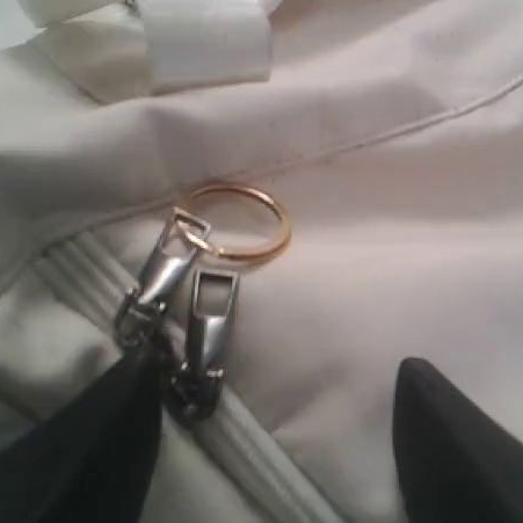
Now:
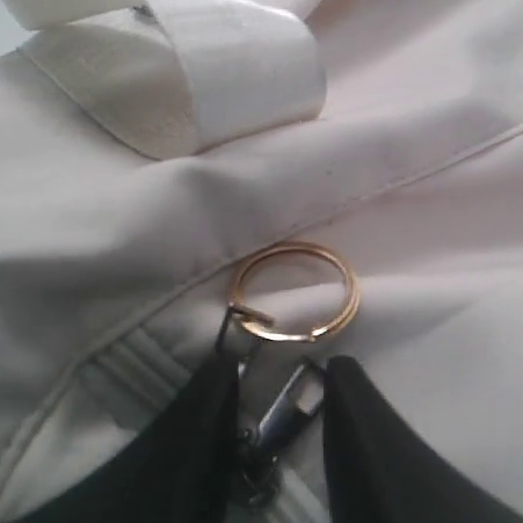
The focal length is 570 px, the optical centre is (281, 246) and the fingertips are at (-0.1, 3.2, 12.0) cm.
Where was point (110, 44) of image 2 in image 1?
[101, 35]
